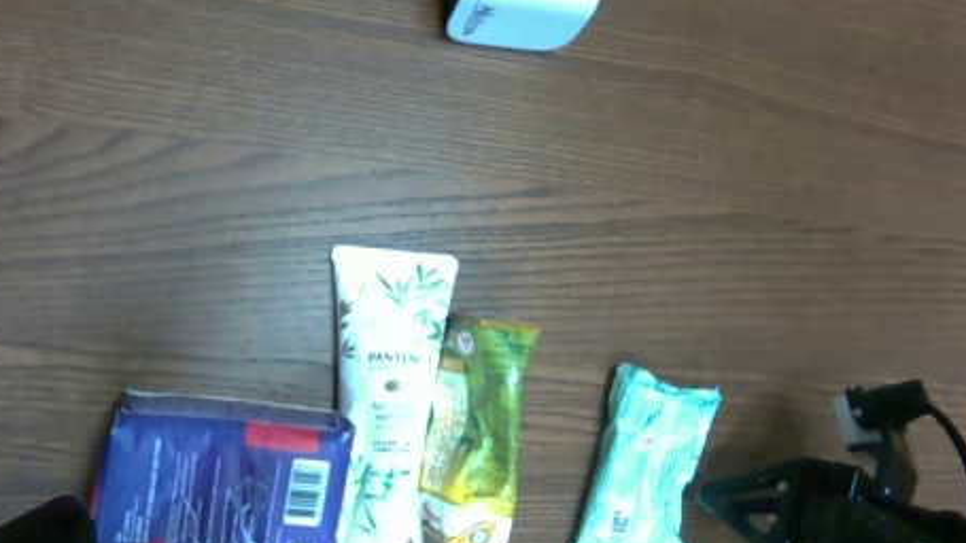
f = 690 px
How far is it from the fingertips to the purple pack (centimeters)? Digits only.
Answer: 27
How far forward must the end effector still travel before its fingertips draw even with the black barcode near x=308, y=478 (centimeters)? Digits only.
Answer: 20
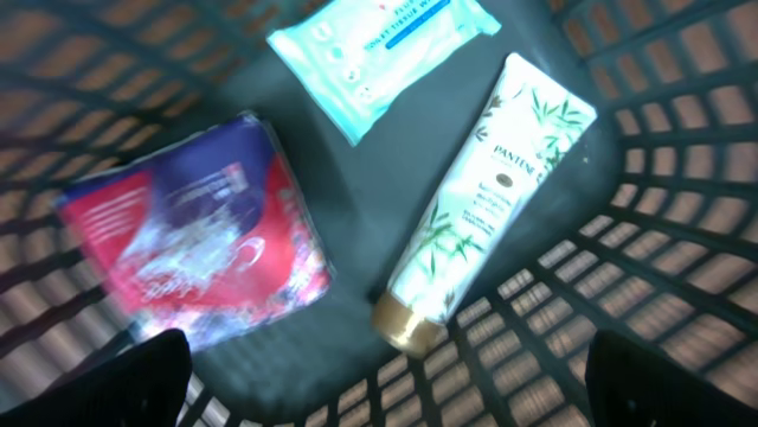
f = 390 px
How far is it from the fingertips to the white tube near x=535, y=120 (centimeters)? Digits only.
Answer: 21
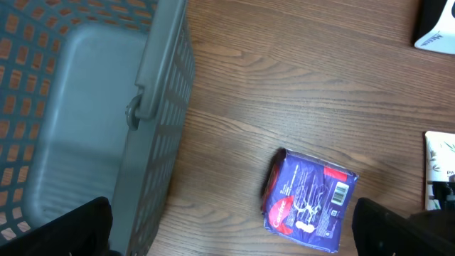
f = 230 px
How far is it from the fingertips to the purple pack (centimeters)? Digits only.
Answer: 29
